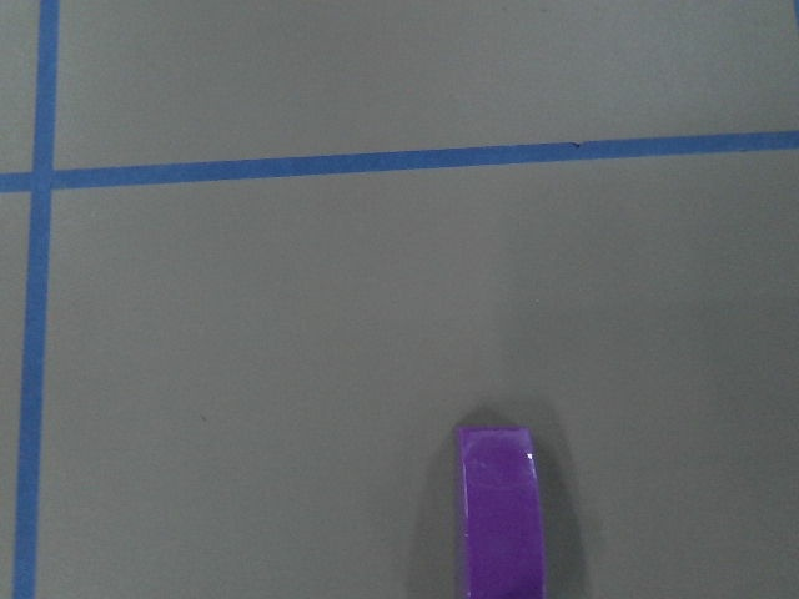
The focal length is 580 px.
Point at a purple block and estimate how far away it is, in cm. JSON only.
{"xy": [503, 530], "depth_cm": 23.0}
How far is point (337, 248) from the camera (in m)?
0.28
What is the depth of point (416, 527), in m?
0.27
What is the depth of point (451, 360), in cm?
27.7
